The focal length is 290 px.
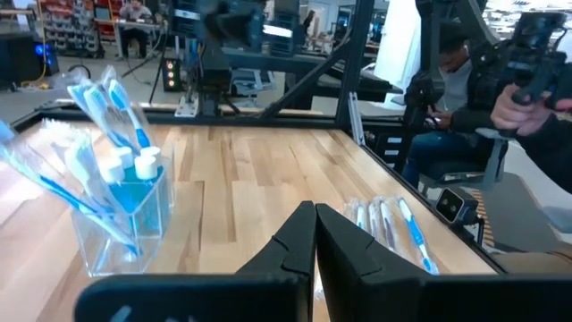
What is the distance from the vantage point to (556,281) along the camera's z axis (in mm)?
35

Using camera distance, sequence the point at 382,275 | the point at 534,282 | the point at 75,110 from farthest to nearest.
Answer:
the point at 75,110
the point at 382,275
the point at 534,282

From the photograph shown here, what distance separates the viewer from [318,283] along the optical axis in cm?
27.6

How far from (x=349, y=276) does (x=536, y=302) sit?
0.120ft

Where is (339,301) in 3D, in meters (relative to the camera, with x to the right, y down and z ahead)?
(0.013, 0.036, 0.076)

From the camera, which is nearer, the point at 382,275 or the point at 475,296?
the point at 475,296

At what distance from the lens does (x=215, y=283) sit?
34 mm

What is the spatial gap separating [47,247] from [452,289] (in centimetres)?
35.0

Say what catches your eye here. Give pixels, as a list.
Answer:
- person (514,114)

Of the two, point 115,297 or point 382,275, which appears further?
point 382,275

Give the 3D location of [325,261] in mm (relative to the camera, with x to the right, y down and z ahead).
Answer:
(11, 30, 88)

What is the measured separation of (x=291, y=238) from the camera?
7.6cm

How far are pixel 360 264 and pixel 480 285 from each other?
0.03 meters

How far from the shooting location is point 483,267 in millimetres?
332

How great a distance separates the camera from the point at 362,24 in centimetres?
66.2

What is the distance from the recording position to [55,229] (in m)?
0.29

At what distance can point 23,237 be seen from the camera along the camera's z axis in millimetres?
279
